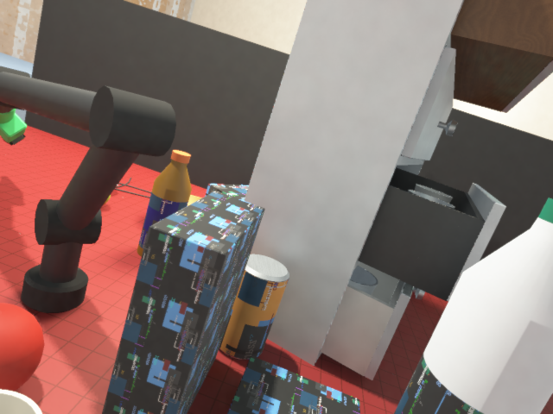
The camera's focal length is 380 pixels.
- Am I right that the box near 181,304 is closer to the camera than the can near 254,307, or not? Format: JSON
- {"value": true}
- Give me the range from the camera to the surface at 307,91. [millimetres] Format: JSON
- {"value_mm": 489}
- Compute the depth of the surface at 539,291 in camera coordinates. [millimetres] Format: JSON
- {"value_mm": 261}
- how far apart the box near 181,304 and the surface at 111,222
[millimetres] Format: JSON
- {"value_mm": 528}
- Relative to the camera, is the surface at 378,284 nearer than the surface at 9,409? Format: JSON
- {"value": false}
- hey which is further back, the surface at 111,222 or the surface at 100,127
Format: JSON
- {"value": "surface at 111,222"}
